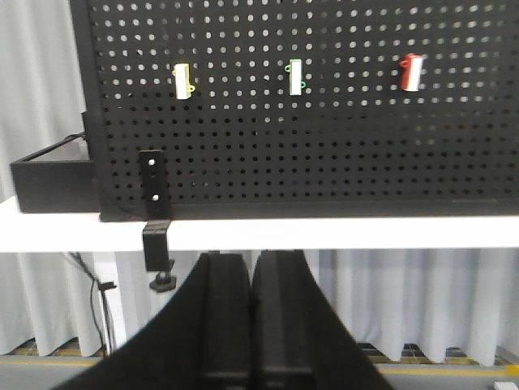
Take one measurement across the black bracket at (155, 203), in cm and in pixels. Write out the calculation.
Physical span: about 17.7 cm
Opposite edges: (151, 151), (162, 291)
Apparent span = sqrt((162 - 151)^2 + (291 - 151)^2) = 140 px
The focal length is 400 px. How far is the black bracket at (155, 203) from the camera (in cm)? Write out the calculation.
Depth = focal length * physical span / apparent span = 400 * 17.7 / 140 = 50.6 cm
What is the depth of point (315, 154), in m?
0.484
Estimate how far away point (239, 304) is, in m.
0.091
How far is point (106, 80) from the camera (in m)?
0.467
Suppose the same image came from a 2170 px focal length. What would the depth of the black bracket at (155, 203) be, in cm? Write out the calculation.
Depth = focal length * physical span / apparent span = 2170 * 17.7 / 140 = 274.4 cm
